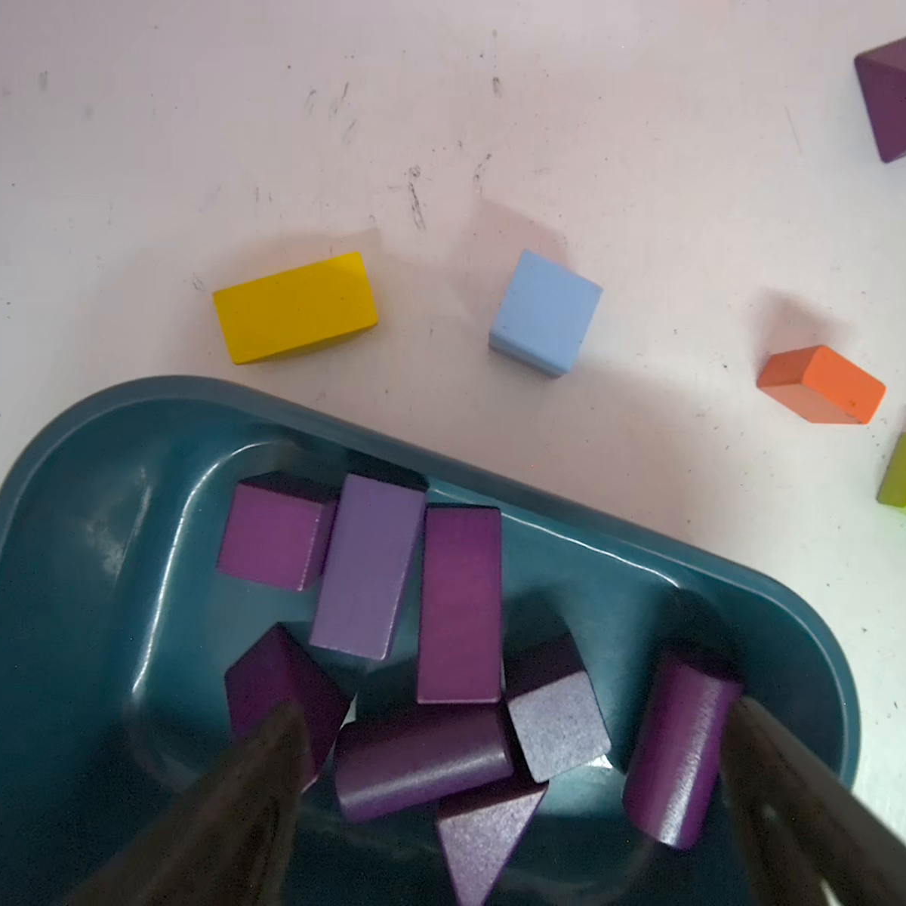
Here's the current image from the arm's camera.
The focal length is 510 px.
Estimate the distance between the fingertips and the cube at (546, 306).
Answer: approximately 11.9 cm
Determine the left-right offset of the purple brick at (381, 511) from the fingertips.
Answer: left: 4.6 cm
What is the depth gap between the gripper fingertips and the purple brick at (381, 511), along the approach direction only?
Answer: approximately 8.9 cm
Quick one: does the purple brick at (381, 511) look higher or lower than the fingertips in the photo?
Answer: higher
